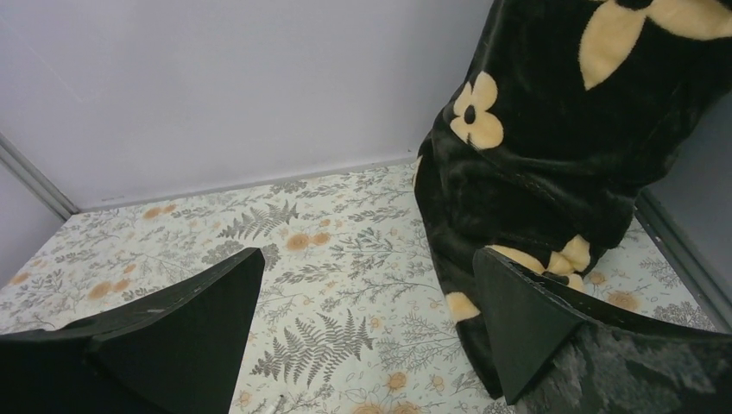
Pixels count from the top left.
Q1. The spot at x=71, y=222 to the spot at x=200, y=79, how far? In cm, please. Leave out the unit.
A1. 48.5

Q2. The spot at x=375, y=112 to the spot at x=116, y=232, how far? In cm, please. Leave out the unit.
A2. 58.4

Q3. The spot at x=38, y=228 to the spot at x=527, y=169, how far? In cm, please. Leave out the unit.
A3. 101.8

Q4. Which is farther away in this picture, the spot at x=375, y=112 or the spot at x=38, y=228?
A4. spot at x=38, y=228

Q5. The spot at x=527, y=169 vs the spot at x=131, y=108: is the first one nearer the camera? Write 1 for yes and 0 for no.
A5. 1

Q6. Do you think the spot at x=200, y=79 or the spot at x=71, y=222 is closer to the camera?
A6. spot at x=200, y=79

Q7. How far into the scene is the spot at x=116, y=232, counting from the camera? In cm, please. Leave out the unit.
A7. 76.4

